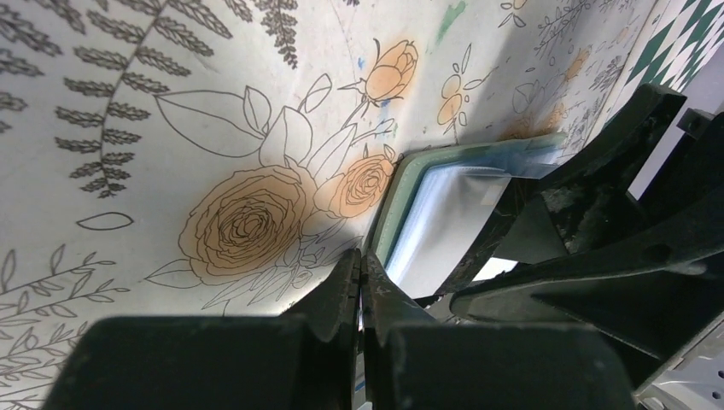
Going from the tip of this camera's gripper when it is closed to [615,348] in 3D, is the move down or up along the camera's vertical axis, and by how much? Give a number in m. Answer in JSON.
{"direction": "down", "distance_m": 0.041}

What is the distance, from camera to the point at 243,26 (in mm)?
68

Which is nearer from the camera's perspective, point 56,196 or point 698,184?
point 56,196

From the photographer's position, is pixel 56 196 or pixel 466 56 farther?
pixel 466 56

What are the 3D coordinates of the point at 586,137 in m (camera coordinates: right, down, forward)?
(0.182, -0.058, 0.296)

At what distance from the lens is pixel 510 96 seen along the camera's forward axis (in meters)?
0.159

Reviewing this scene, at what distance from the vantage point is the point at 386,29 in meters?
0.091

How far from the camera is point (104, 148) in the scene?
0.064m

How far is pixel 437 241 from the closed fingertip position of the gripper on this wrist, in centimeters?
5.0

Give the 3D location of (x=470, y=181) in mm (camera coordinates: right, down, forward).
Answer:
(48, -12, 166)

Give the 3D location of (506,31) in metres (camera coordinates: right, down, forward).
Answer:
(0.049, -0.062, 0.126)

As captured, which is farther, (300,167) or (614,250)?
(614,250)

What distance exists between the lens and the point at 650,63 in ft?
0.925

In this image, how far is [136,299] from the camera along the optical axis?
0.090 metres

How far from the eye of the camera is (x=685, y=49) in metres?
0.336

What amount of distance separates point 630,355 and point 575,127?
0.544 ft

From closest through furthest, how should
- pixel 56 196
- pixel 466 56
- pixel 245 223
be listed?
pixel 56 196 < pixel 245 223 < pixel 466 56

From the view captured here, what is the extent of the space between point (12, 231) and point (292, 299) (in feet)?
0.295

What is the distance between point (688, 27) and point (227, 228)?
38.5 centimetres

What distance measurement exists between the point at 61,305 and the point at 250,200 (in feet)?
0.149

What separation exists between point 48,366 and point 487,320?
0.153 m

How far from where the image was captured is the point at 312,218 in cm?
11.8

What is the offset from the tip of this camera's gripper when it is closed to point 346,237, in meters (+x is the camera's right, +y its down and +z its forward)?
(-0.004, -0.008, -0.010)

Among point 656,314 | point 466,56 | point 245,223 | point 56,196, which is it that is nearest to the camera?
point 56,196

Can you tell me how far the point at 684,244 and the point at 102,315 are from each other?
0.552 ft

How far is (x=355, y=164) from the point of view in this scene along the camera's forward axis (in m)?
0.116

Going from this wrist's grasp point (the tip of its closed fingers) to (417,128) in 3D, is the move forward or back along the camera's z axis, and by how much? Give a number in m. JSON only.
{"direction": "back", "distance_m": 0.023}
